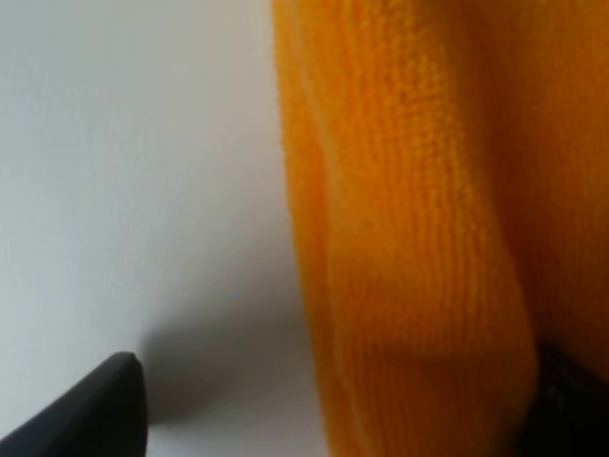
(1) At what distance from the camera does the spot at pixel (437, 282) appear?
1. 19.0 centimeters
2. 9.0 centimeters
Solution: 2
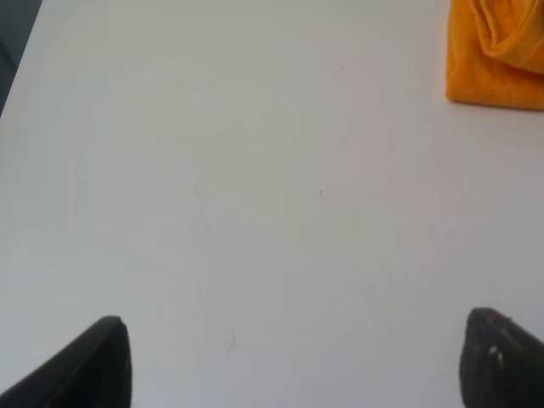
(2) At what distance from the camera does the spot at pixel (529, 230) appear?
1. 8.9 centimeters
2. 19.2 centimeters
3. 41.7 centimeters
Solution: 3
